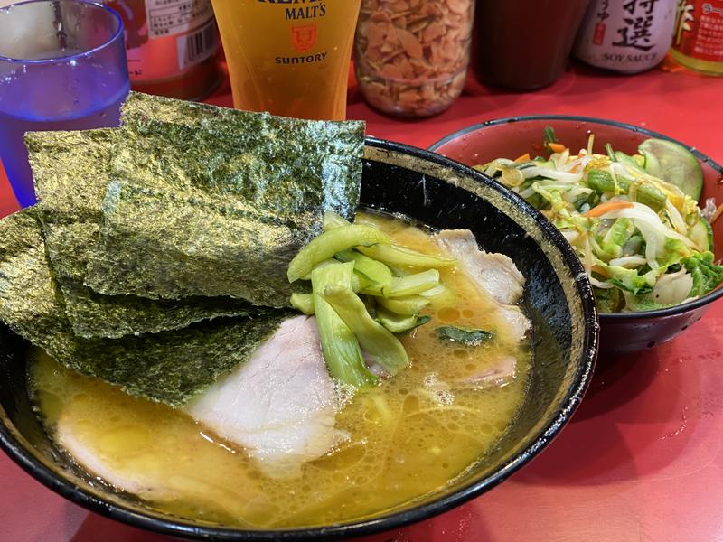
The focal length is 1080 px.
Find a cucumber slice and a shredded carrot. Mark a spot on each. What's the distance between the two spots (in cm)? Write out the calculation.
Cucumber slice: pixel (673, 165), depth ≈ 50.1 cm
Shredded carrot: pixel (607, 208), depth ≈ 46.8 cm
Gap across the image ≈ 4.4 cm
Depth gap = 50.1 − 46.8 = 3.3 cm
Distance = √(gap across the image² + depth gap²) = √(4.4² + 3.3²) = 5.5 cm
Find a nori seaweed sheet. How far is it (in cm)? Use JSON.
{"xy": [226, 194], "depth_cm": 40.9}
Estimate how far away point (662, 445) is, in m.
0.412
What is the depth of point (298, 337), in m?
0.377
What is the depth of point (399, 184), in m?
0.437
